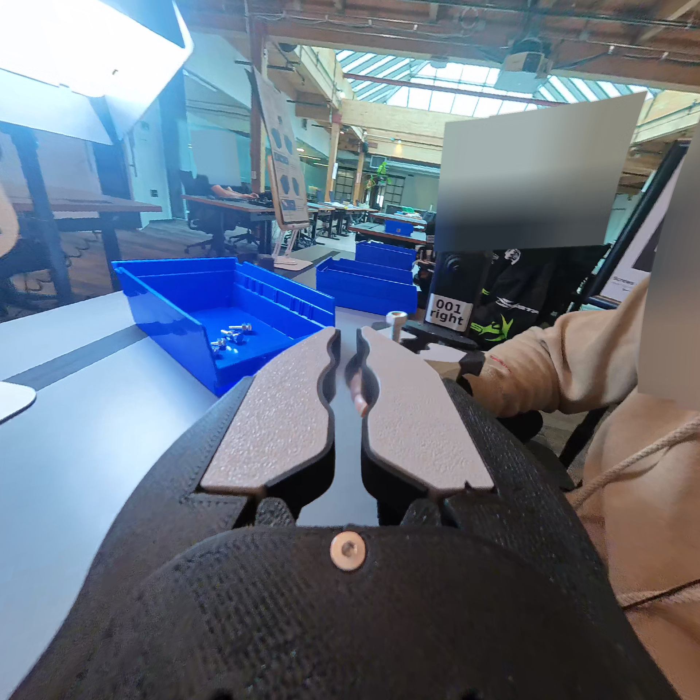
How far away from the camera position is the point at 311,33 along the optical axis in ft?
13.457

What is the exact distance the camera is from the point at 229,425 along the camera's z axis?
7.8cm

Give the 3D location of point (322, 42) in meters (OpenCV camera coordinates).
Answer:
(-0.381, -4.315, 4.116)

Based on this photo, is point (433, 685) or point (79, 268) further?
point (79, 268)

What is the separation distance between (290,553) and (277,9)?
608.1cm

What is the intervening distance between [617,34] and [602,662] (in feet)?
19.369

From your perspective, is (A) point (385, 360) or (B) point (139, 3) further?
(B) point (139, 3)

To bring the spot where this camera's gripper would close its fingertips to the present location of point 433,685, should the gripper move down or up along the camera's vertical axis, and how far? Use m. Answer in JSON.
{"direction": "down", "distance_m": 0.051}

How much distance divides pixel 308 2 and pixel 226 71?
193.1 centimetres

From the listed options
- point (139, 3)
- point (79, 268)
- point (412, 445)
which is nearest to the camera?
point (412, 445)

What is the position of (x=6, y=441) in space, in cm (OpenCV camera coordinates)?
(-31.4, 8.3, 26.8)

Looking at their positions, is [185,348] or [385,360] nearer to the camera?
[385,360]

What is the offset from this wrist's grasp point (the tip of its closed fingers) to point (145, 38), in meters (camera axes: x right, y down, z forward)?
(-0.260, -0.388, 0.230)

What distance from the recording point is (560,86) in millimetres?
4753

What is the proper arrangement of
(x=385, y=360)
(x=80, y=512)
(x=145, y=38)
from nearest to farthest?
(x=385, y=360) → (x=80, y=512) → (x=145, y=38)

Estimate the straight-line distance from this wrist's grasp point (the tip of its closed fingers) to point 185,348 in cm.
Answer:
31.1

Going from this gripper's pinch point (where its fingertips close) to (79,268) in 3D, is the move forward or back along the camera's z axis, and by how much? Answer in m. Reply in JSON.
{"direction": "forward", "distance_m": 2.575}

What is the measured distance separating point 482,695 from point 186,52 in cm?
60.9

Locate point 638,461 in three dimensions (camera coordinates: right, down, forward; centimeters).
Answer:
(24.0, 9.2, 24.4)

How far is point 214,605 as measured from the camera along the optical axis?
43 millimetres

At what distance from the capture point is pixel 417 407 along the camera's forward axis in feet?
0.276

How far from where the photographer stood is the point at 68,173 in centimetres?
353.1

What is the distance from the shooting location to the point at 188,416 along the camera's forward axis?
1.096 ft

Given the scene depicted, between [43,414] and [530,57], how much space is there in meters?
5.084

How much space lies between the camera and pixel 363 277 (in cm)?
79.1

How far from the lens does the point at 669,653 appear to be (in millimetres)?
172

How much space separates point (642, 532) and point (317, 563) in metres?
0.294
